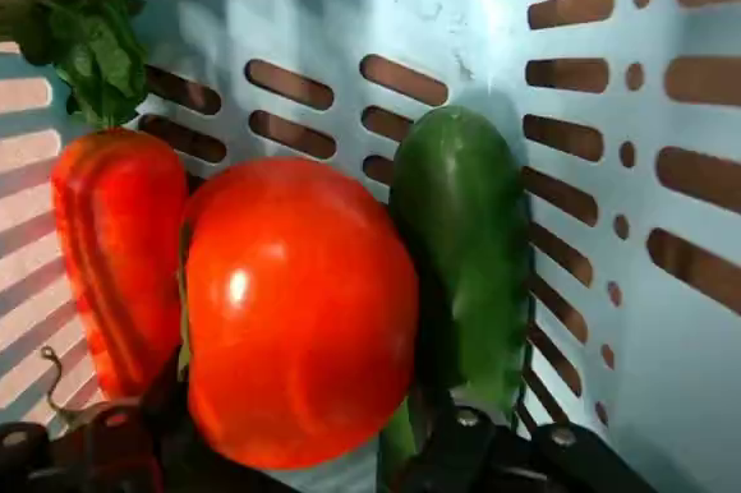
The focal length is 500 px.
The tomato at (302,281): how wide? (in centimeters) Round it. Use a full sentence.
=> The width across the tomato at (302,281) works out to 6 cm.
